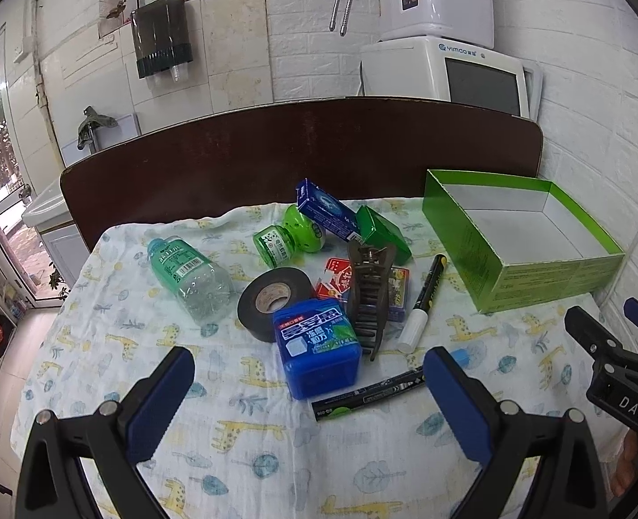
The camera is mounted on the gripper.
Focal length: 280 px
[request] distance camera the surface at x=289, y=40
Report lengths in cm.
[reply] 61
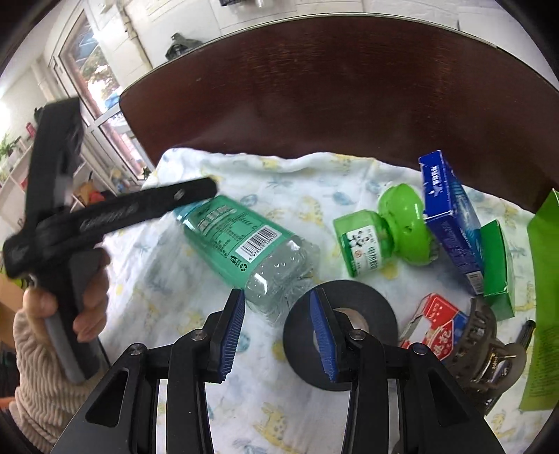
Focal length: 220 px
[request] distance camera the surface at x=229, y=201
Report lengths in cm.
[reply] 16
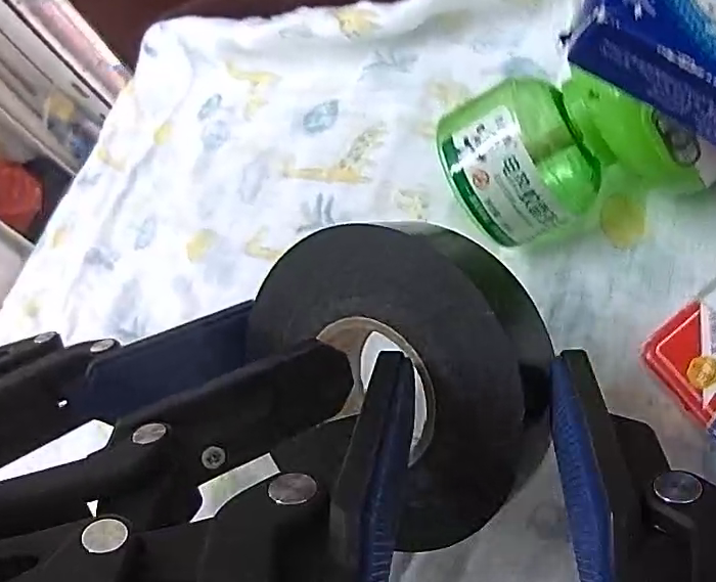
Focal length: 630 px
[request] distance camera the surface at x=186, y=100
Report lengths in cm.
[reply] 37
